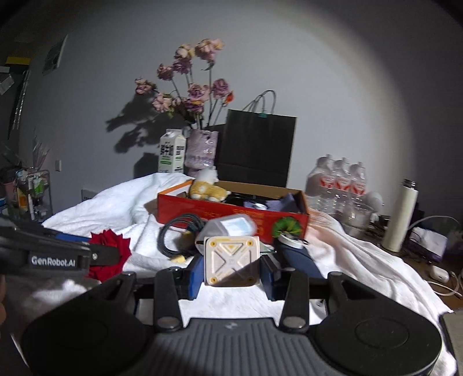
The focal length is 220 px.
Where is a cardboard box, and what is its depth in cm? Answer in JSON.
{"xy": [171, 206], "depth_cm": 46.1}
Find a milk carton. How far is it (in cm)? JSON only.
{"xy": [172, 143], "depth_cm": 73.1}
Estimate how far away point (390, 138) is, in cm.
64.2
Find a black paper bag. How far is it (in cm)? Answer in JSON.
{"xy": [254, 148], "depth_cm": 72.2}
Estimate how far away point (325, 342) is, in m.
0.04
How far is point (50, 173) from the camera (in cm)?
130.0
